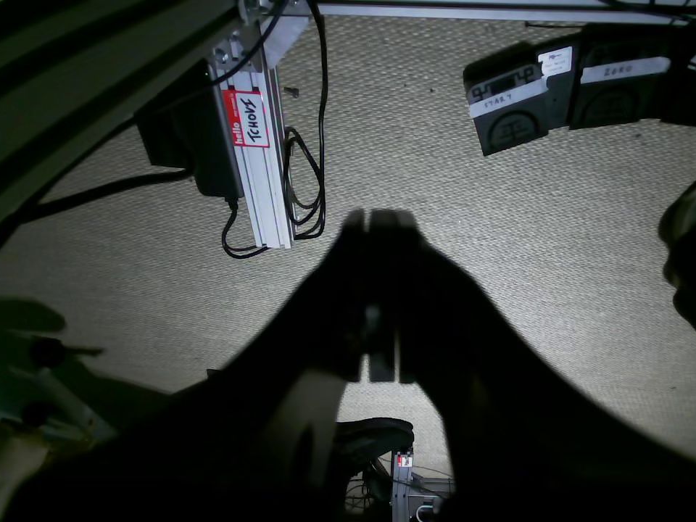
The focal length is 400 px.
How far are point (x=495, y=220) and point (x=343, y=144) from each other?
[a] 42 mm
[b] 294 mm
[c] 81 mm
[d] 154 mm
[b] 294 mm
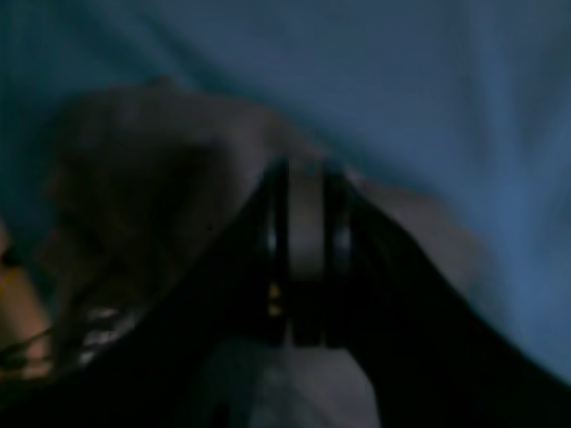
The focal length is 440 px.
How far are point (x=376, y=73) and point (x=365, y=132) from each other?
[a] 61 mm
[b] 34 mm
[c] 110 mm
[b] 34 mm
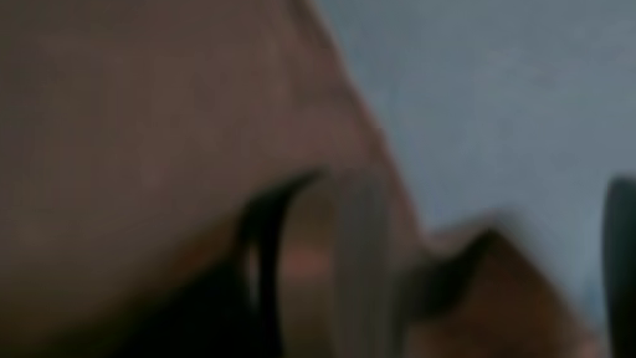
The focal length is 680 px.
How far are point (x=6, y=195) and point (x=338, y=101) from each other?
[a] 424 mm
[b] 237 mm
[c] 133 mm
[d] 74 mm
[d] 74 mm
